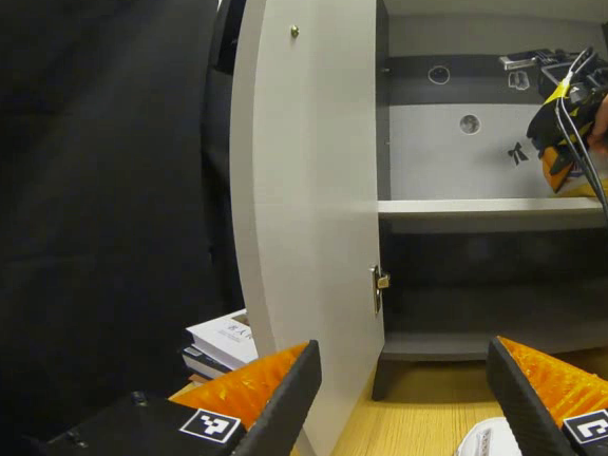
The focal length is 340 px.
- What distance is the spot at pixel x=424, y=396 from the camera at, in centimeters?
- around 48.5 cm
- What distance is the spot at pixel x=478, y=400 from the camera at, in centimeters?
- around 43.6 cm
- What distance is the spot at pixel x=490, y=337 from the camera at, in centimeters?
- around 41.4 cm
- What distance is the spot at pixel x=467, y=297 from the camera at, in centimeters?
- around 56.8 cm
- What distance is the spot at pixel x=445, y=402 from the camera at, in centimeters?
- around 45.4 cm
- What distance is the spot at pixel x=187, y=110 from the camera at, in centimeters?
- around 92.3 cm
